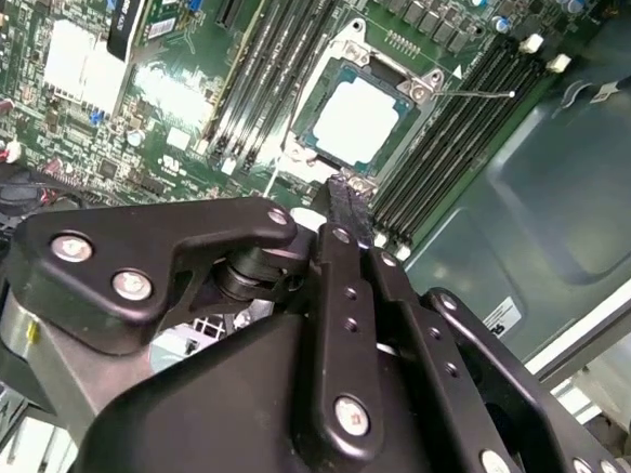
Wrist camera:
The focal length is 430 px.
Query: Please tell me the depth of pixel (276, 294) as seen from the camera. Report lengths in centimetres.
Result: ~11.2 cm
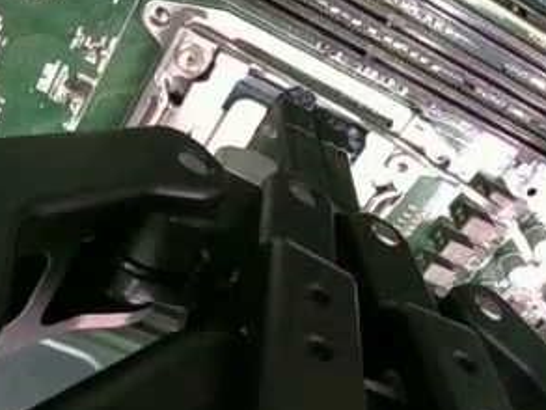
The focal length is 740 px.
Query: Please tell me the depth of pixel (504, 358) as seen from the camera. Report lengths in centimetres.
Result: ~10.9 cm
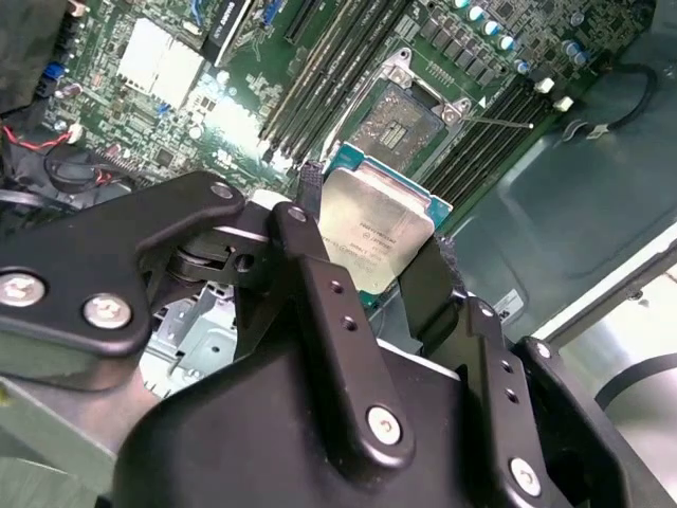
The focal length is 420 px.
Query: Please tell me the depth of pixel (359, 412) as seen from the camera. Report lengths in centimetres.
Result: ~6.1 cm
